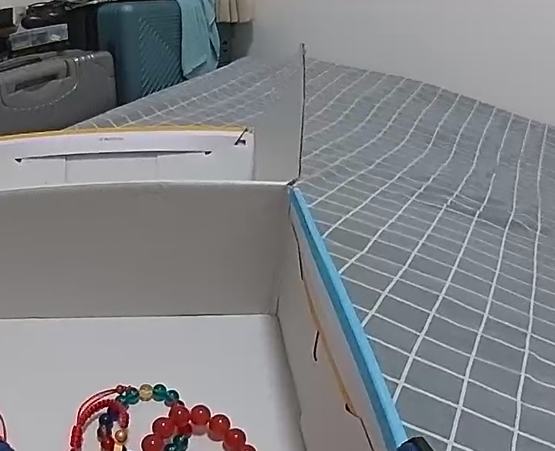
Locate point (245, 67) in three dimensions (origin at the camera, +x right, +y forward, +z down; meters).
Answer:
(-0.077, 1.252, -0.435)

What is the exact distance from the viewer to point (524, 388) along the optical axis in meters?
0.348

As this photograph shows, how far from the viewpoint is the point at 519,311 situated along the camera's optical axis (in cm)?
45.7

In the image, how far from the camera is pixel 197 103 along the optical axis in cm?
102.0

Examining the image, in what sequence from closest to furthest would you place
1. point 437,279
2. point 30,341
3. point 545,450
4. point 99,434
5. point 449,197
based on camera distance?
point 99,434, point 545,450, point 30,341, point 437,279, point 449,197

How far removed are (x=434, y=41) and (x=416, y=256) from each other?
2.881 feet

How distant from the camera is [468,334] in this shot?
0.410 meters

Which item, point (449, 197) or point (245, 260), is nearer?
point (245, 260)

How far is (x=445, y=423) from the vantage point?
1.009ft

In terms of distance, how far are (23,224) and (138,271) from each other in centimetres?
9.7

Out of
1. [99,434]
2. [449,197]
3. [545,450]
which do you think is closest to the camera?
[99,434]

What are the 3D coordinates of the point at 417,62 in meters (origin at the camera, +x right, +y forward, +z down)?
(0.388, 1.220, -0.457)

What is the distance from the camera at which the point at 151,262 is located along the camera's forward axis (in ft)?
1.159

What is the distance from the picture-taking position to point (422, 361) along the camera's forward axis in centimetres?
36.8

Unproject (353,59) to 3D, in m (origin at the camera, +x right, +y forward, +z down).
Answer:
(0.226, 1.301, -0.479)

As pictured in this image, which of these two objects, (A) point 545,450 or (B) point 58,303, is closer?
(A) point 545,450

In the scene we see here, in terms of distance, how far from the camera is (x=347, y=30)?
127.2 centimetres

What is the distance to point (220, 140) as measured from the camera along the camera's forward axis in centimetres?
57.1

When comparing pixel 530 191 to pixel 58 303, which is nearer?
pixel 58 303

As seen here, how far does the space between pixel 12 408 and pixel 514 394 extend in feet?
1.276

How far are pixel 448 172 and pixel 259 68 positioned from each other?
64.2 cm

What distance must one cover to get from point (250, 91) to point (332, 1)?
0.419 m

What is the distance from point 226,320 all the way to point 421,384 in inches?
6.54
